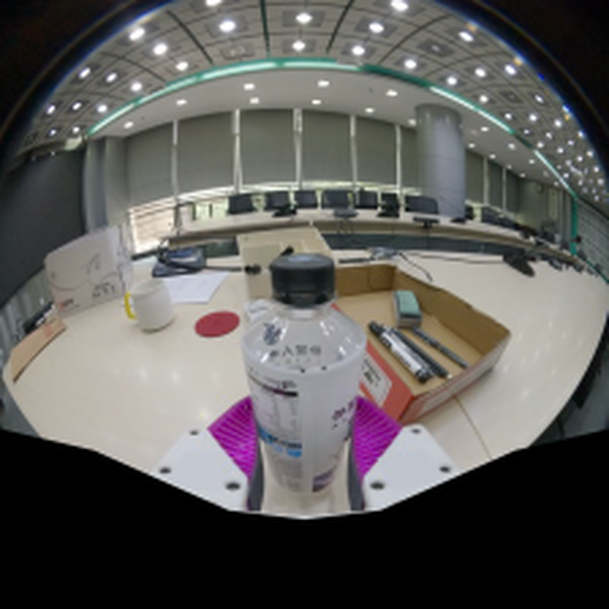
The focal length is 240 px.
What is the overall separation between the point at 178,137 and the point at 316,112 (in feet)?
10.680

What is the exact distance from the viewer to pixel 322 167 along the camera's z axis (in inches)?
194.46

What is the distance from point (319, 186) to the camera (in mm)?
5143

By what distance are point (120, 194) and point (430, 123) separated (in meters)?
6.615

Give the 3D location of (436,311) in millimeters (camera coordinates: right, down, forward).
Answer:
(253, 16, 412)

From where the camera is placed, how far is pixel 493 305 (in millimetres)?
468

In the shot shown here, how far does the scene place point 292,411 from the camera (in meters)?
0.094

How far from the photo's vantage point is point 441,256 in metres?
0.847

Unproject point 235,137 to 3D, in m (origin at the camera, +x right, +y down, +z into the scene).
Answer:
(-1.557, -3.645, 4.094)

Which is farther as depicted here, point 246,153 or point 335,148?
point 335,148

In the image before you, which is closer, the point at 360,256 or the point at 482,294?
the point at 482,294

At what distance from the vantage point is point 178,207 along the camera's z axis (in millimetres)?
4362

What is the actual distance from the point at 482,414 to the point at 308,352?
28.5cm

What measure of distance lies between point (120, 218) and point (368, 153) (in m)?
6.086

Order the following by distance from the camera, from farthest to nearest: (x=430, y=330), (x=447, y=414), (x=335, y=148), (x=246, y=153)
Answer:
(x=335, y=148) > (x=246, y=153) > (x=430, y=330) > (x=447, y=414)

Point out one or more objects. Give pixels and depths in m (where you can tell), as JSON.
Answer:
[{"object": "white cup", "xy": [153, 303], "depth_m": 0.390}, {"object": "pale round table", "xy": [123, 381], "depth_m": 0.278}, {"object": "open cardboard box", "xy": [436, 333], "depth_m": 0.382}, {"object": "clear plastic water bottle", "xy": [300, 387]}, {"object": "ceiling", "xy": [300, 42]}]

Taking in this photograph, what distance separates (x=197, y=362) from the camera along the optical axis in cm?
33.4

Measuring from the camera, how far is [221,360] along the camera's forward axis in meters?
0.341
